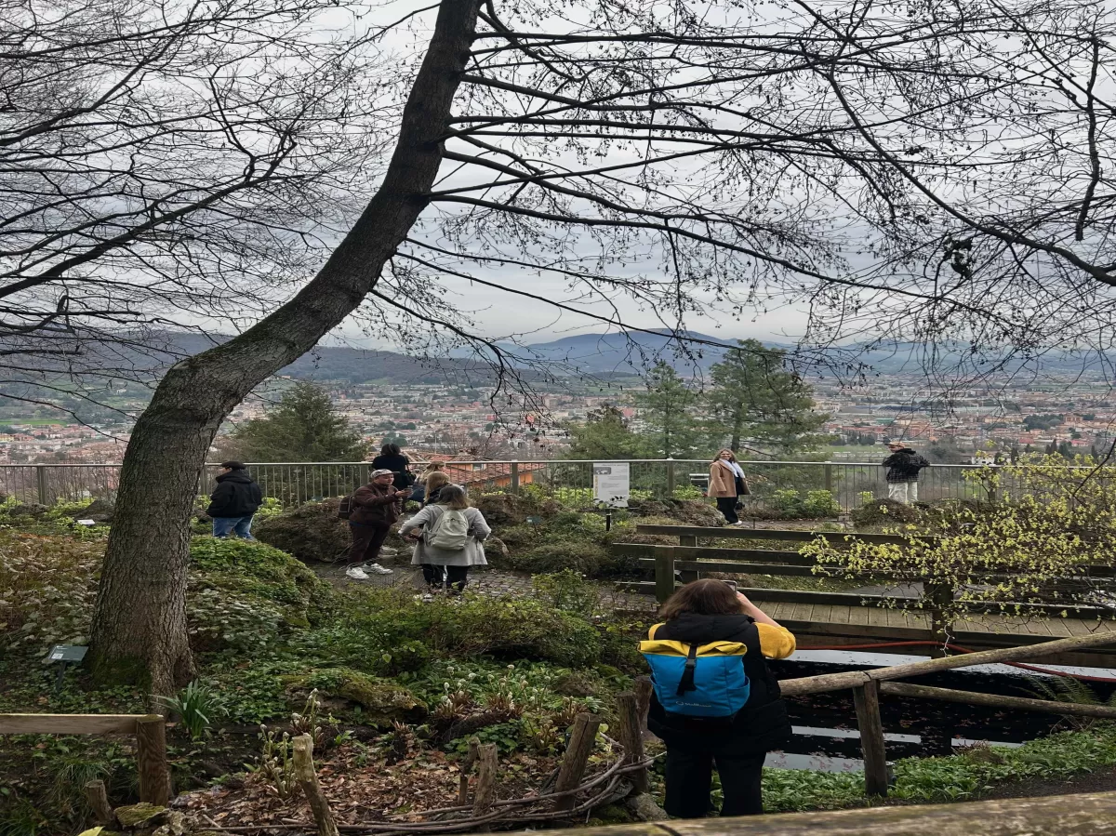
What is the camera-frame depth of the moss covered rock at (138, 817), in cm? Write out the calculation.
Edges: (115, 820), (167, 810)
Actual span parallel to the image plane ~ 23.6 cm
Span in pixels = sqrt((167 - 115)**2 + (820 - 810)**2) = 53 px
Focal length ~ 920 px
Depth = focal length * actual span / span in pixels = 920 * 23.6 / 53 = 409.7 cm
